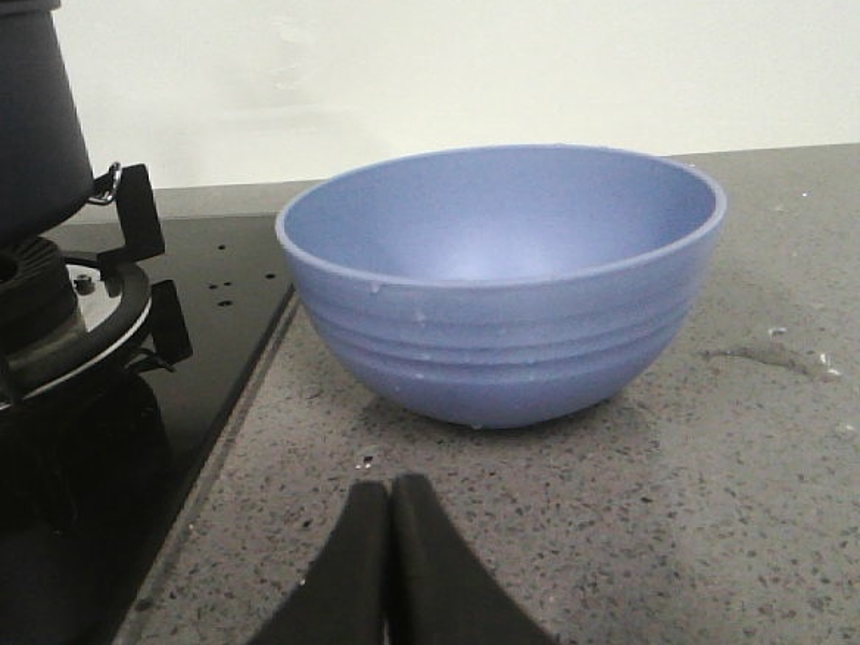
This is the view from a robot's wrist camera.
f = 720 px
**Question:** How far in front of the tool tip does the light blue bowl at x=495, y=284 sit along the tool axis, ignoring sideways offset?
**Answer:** Around 8.3 cm.

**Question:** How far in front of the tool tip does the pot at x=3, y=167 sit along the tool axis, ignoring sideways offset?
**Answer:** Around 17.9 cm.

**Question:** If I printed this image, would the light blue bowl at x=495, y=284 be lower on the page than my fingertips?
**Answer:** No.

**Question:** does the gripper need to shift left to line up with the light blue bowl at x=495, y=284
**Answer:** No.

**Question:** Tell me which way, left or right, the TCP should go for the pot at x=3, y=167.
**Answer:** Left.

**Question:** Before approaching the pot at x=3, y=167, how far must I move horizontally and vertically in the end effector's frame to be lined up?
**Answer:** Left: 14.4 cm and up: 3.4 cm.

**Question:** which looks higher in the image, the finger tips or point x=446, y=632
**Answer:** The finger tips.

